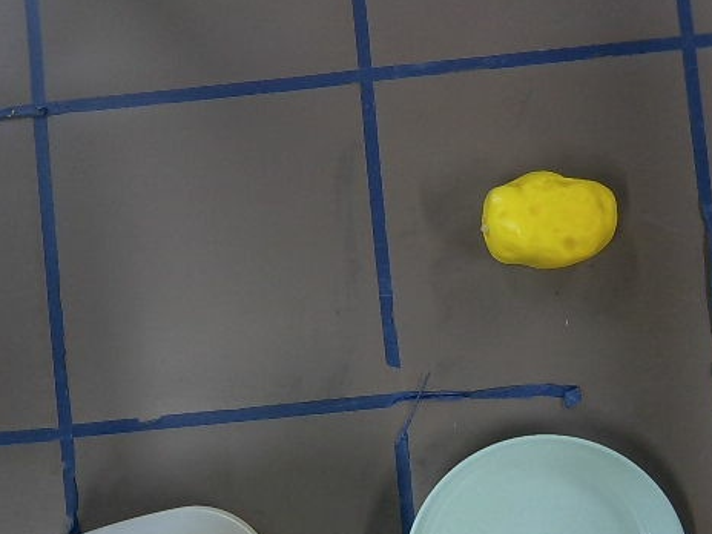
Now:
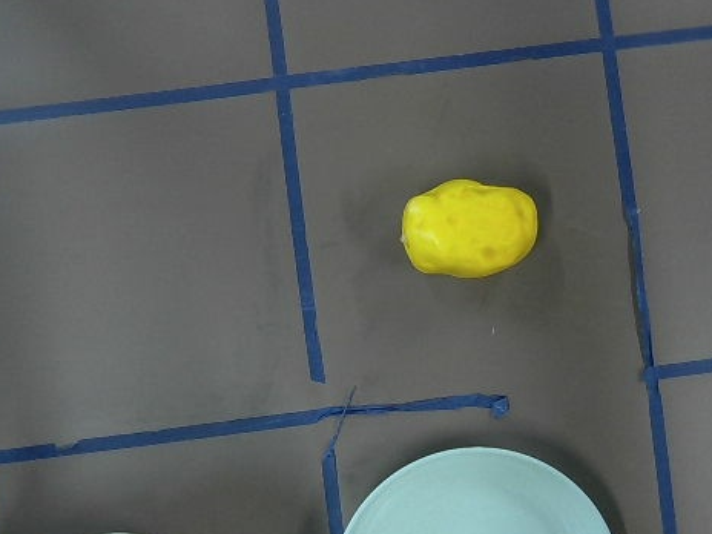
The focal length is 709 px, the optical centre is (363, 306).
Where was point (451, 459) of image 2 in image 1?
[523, 446]
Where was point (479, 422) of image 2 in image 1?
[551, 411]
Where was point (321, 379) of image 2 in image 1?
[396, 364]
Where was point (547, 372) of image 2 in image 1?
[619, 364]
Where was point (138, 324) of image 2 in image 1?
[221, 305]
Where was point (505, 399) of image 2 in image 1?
[577, 389]
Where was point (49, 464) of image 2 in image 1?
[133, 437]
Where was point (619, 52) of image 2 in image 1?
[699, 51]
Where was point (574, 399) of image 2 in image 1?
[646, 392]
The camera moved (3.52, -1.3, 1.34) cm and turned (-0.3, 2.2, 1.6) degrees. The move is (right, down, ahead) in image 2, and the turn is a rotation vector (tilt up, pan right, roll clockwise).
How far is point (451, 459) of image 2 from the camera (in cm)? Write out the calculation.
Match in image 1: (523, 446)
Lens distortion: small
With the camera's turn undone = (523, 446) rotated by (0.3, -2.2, -1.6) degrees = (498, 437)
Parallax in x = 498 - 451 = 47 px
Pixels from centre = 498 - 363 = 135 px
Depth = (focal length · move right - pixels from centre · move ahead) / parallax = (709 · 3.52 - 135 · 1.34) / 47 = (2495.68 - 180.9) / 47 = 2314.78 / 47 = 49.3 cm
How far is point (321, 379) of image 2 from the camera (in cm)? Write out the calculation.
Match in image 1: (396, 364)
Lens distortion: small
With the camera's turn undone = (396, 364) rotated by (0.3, -2.2, -1.6) degrees = (370, 360)
Parallax in x = 370 - 321 = 49 px
Pixels from centre = 370 - 363 = 7 px
Depth = (focal length · move right - pixels from centre · move ahead) / parallax = (709 · 3.52 - 7 · 1.34) / 49 = (2495.68 - 9.38) / 49 = 2486.3 / 49 = 50.7 cm
